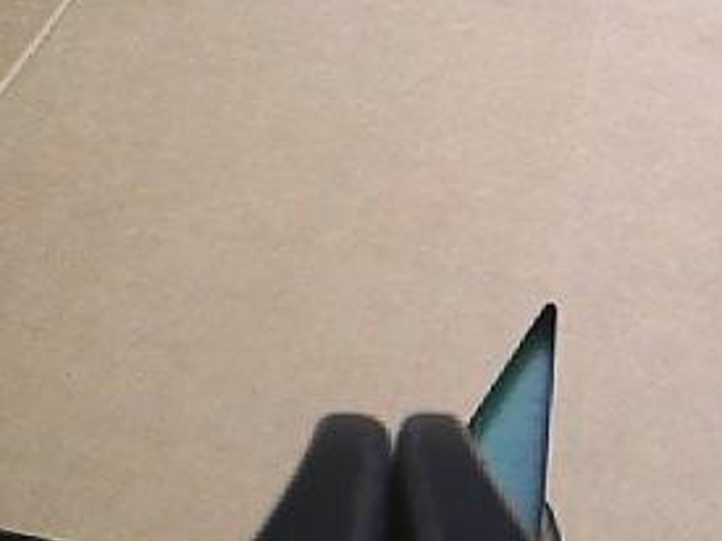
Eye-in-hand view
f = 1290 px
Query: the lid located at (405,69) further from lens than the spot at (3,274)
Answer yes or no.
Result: Yes
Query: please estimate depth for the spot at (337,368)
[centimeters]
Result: 33.6
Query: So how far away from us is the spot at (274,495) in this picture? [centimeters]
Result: 30.9
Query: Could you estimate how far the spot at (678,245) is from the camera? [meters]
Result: 0.374
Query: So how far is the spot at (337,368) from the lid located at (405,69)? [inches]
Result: 5.2
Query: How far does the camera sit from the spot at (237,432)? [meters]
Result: 0.321
